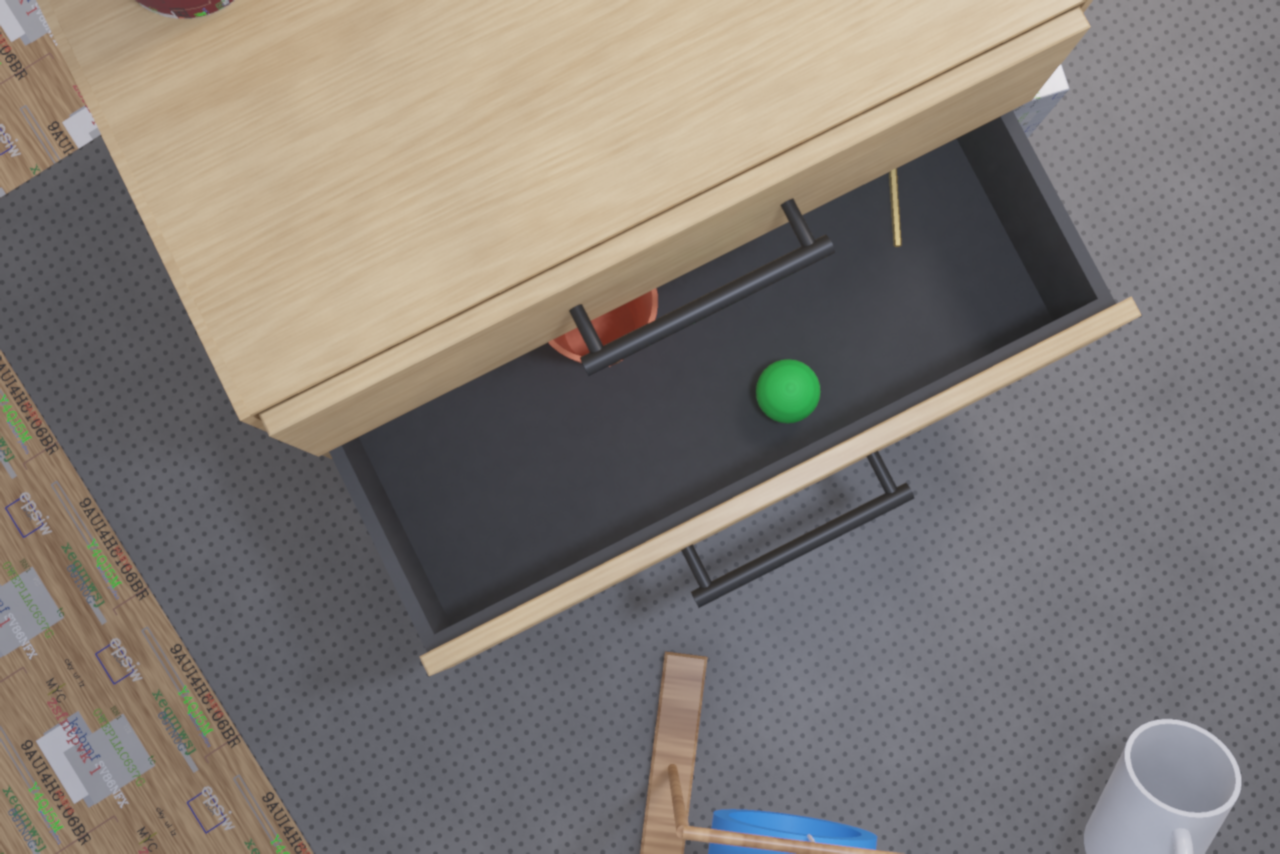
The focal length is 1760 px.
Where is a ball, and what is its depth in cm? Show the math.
Position in the image: (788, 391)
Edge pixels: (765, 369), (810, 413)
Size in the image = √((810 − 765)² + (413 − 369)²) = 63 px
Physical size ≈ 3.9 cm
Distance from the camera = focal length × physical size ÷ size in the image = 1760 × 3.9 ÷ 63 = 109.0 cm
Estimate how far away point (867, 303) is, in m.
1.125
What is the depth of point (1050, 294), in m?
1.103
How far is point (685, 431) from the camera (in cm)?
111.8
